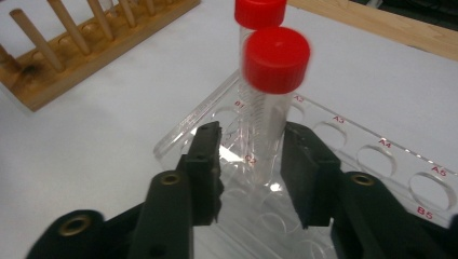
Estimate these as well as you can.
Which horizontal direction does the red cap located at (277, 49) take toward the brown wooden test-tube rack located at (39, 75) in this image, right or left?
left
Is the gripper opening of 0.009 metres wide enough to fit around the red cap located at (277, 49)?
no
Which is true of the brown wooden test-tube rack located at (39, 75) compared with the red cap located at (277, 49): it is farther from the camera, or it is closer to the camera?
farther
